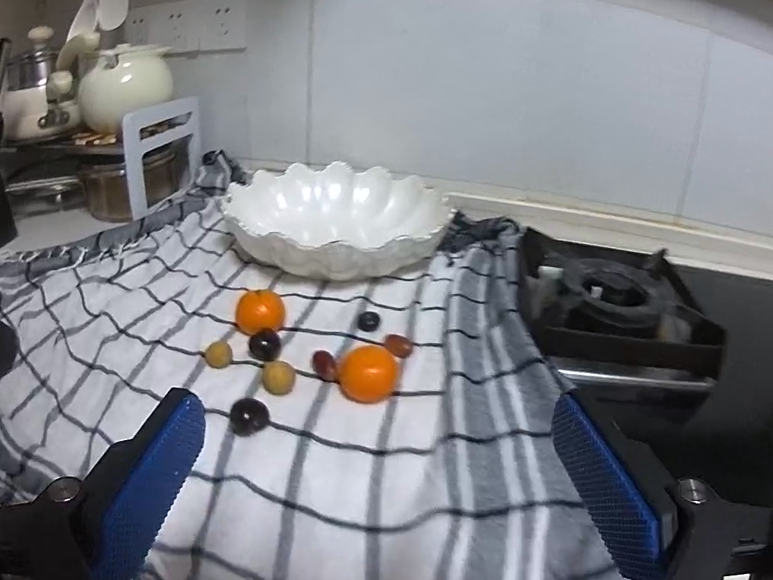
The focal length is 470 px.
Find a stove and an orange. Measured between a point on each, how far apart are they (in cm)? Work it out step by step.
Stove: at (766, 390), depth ≈ 34.7 cm
Orange: at (365, 369), depth ≈ 34.6 cm
Offset in the image plane ≈ 41.7 cm
Depth offset = 34.7 − 34.6 = 0.1 cm
Total distance = √(offset in the image plane² + depth offset²) = √(41.7² + 0.1²) = 41.7 cm
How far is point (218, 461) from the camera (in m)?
0.286
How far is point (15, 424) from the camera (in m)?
0.272
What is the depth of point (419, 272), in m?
0.550
